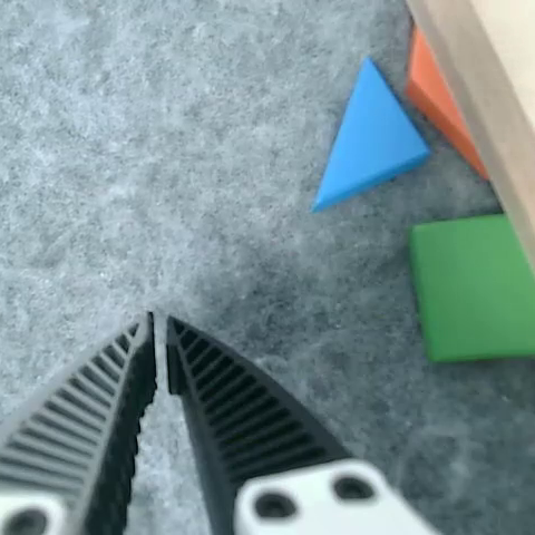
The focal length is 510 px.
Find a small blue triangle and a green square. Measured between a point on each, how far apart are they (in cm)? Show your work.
Small blue triangle: pixel (379, 145), depth ≈ 12.8 cm
Green square: pixel (483, 307), depth ≈ 11.0 cm
Gap in the image plane ≈ 4.2 cm
Depth gap = 12.8 - 11.0 = 1.8 cm
Total distance = √(gap in the image plane² + depth gap²) = √(4.2² + 1.8²) = 4.6 cm
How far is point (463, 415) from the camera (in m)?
0.123
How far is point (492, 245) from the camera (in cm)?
11.1
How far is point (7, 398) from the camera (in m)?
0.153
